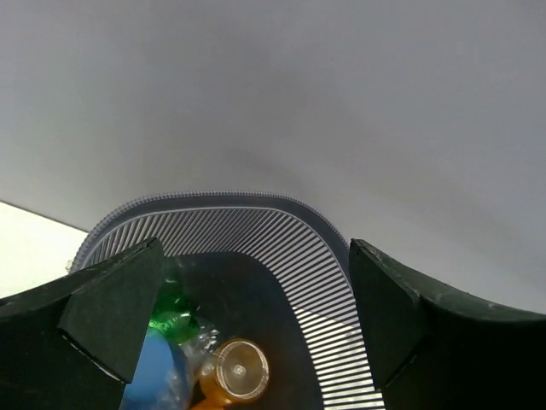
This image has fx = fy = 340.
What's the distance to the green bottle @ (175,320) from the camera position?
Approx. 0.423 metres
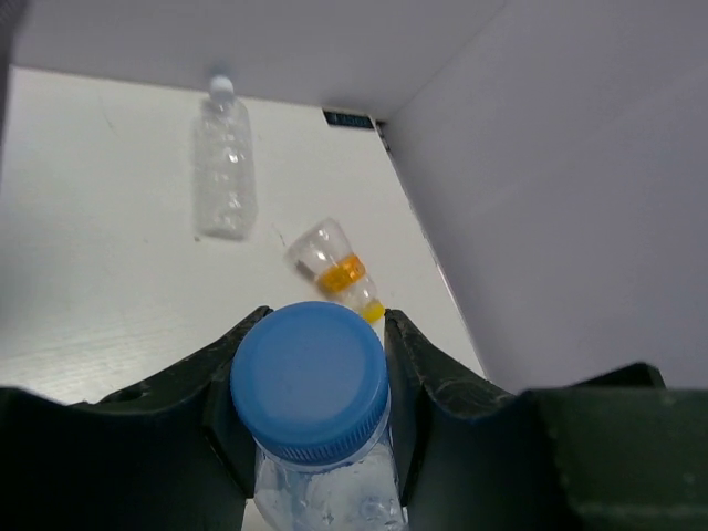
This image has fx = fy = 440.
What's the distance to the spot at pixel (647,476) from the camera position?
Approx. 0.030 metres
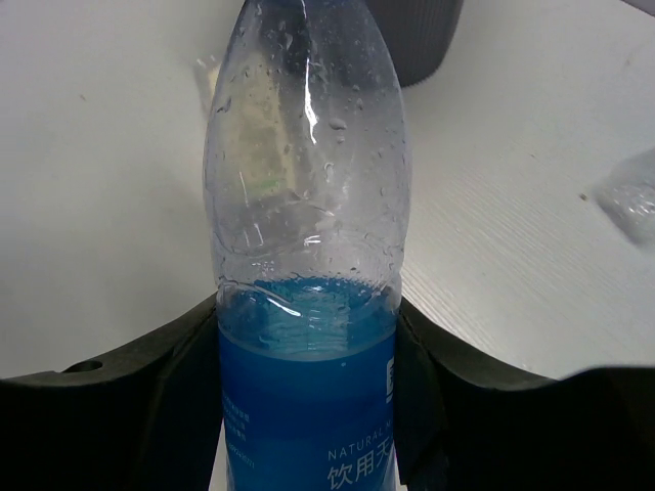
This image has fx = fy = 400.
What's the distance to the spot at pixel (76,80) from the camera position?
Approx. 0.466 metres
